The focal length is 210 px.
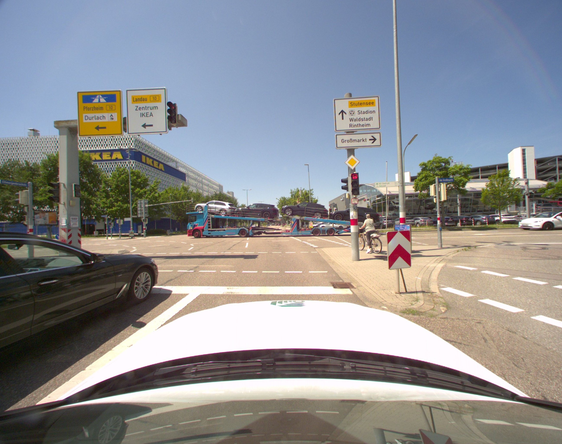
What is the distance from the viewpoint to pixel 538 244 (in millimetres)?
10536

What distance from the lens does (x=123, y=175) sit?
157ft

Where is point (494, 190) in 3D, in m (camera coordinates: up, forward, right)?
(3.91, 27.26, 27.18)

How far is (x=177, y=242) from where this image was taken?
58.1ft

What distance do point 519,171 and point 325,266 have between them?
112m

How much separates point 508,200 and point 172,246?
36.6m

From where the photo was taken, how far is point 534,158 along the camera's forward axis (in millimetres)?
76439

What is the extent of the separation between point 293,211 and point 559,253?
54.4 ft

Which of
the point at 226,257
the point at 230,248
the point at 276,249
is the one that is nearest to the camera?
the point at 226,257

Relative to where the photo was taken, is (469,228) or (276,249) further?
(469,228)

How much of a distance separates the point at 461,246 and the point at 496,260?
156 inches

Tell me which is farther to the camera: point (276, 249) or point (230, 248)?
point (230, 248)

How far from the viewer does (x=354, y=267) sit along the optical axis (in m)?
6.65

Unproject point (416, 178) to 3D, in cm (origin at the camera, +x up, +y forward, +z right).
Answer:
(465, 2365, 1484)

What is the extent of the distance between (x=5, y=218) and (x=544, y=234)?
93.0 meters

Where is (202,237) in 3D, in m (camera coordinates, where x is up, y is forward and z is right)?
(-1.79, 23.16, -9.05)

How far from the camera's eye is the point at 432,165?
72.1ft

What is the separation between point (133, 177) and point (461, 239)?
188 feet

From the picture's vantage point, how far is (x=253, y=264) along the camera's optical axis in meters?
7.56

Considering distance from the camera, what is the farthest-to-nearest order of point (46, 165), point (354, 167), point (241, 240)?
point (46, 165)
point (241, 240)
point (354, 167)

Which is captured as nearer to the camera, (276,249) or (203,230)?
(276,249)

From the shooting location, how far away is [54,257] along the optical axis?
3376 mm

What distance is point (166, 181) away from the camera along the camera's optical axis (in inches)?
3041
